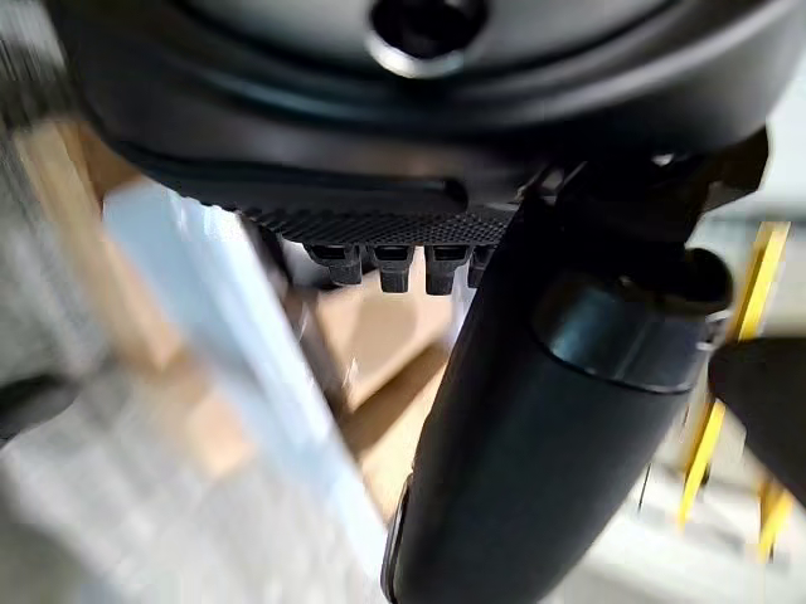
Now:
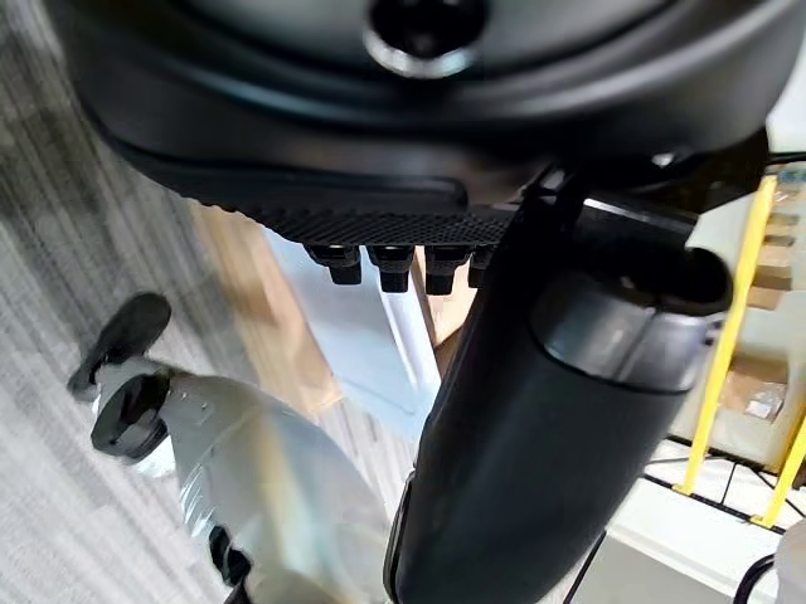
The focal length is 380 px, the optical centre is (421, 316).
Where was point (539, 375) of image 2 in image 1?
on the gripper
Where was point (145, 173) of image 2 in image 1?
on the gripper
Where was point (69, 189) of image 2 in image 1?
out of view
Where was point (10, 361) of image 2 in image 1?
out of view
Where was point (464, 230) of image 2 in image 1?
on the gripper
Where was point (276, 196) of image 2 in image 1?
on the gripper
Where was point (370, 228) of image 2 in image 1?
on the gripper
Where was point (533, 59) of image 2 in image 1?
on the gripper
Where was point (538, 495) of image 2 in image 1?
on the gripper
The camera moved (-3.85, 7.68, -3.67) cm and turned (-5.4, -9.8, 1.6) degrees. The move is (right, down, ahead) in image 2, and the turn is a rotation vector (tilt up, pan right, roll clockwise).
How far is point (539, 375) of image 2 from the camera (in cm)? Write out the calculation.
Same point in image 1: it moves with the camera, so can't triangulate
Depth ≈ 6.1 cm
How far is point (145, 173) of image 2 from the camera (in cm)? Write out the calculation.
Same point in image 1: it moves with the camera, so can't triangulate
Depth ≈ 6.0 cm
